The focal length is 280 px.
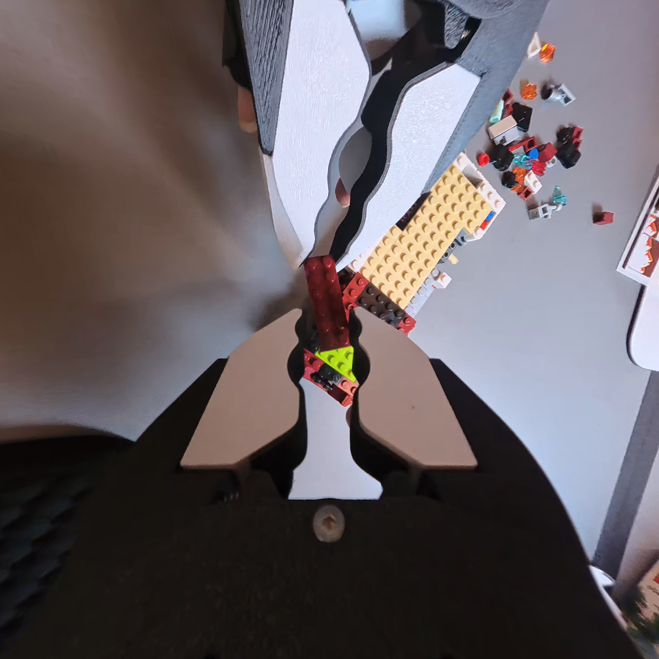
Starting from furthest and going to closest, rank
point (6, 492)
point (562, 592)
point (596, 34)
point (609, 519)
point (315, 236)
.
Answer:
point (609, 519), point (596, 34), point (6, 492), point (315, 236), point (562, 592)

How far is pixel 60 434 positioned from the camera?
0.163 metres

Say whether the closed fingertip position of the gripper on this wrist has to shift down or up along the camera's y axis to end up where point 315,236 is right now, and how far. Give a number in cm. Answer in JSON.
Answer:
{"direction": "up", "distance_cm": 3.3}

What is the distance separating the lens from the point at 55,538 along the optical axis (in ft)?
0.496

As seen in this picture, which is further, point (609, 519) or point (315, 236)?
point (609, 519)

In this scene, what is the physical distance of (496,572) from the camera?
4.4cm

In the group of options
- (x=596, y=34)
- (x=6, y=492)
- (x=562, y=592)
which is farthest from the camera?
(x=596, y=34)

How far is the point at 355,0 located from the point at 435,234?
11.8 centimetres

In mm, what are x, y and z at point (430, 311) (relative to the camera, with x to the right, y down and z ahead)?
(77, -14, 211)

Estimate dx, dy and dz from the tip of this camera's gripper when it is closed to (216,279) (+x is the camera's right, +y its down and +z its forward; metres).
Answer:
(-0.071, -0.023, 0.029)

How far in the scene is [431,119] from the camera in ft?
0.333

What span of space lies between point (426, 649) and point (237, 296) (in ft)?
0.558

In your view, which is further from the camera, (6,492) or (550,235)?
(550,235)

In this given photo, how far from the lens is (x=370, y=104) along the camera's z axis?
0.363 feet

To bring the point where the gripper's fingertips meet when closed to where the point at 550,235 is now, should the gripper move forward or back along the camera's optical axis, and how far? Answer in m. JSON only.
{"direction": "forward", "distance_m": 0.083}

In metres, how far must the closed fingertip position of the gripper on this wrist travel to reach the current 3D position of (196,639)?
0.119

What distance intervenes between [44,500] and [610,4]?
507 millimetres

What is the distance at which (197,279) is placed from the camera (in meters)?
0.170

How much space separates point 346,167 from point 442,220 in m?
0.073

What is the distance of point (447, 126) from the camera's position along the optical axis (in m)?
0.105

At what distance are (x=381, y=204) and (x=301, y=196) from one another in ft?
0.118

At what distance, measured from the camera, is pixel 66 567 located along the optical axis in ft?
0.157

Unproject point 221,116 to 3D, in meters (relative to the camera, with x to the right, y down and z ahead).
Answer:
(-0.063, -0.125, 0.163)

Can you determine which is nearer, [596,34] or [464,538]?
[464,538]

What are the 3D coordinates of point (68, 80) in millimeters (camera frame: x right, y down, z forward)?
(-136, -130, 144)

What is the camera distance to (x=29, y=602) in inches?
5.96

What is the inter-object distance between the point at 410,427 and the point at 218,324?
0.469 feet
